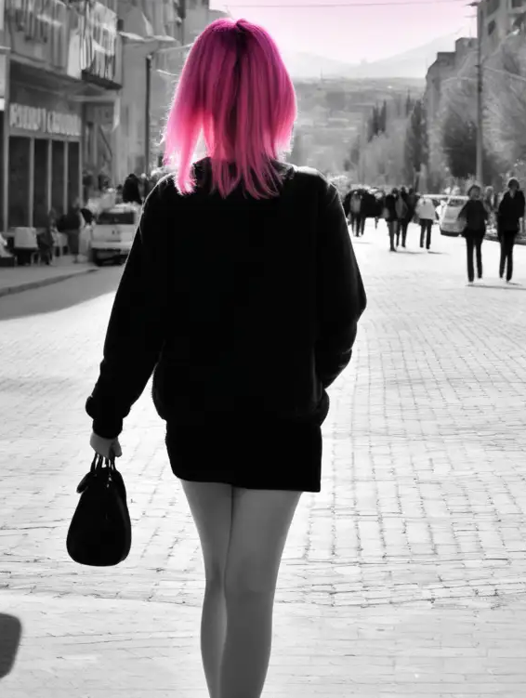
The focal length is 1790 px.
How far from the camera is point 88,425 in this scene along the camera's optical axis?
11.6m

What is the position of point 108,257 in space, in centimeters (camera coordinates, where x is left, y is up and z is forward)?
(369, 217, 4287)

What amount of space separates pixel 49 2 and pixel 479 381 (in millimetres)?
34055

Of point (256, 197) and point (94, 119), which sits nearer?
point (256, 197)

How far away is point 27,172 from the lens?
47.4 m

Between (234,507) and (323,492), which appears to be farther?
(323,492)

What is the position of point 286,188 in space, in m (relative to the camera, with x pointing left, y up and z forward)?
(-0.05, 0.36, 4.04)

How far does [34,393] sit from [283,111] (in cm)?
968

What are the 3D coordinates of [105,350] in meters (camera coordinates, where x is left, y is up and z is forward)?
(0.36, 0.00, 4.17)

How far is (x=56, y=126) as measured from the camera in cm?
5153

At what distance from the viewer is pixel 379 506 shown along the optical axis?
8538 mm

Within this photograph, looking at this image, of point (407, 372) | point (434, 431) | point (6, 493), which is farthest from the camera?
point (407, 372)

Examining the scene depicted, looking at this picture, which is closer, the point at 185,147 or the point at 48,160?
the point at 185,147

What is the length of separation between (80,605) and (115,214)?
120 feet

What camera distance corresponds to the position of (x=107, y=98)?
5819 centimetres

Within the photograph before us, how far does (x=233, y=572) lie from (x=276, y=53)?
1.19 metres

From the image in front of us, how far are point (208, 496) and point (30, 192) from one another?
4378cm

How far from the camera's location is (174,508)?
8.40 m

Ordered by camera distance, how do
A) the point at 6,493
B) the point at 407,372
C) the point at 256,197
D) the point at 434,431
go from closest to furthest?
the point at 256,197 → the point at 6,493 → the point at 434,431 → the point at 407,372

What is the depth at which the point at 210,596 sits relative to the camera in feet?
13.8

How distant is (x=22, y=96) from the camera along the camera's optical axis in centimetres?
4724

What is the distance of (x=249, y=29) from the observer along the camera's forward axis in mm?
4106

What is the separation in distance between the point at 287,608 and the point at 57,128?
46386mm
